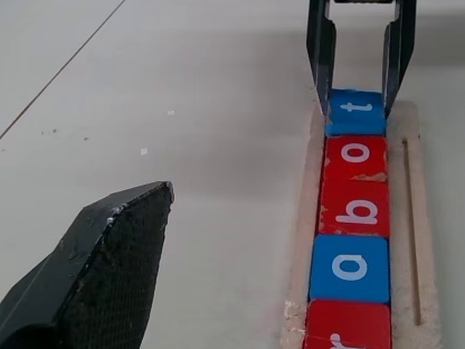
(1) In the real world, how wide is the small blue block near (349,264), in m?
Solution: 0.031 m
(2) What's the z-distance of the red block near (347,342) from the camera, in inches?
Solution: 6.3 in
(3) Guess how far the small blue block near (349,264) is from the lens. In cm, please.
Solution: 18.2 cm
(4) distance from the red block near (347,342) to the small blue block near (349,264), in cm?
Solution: 3.3 cm
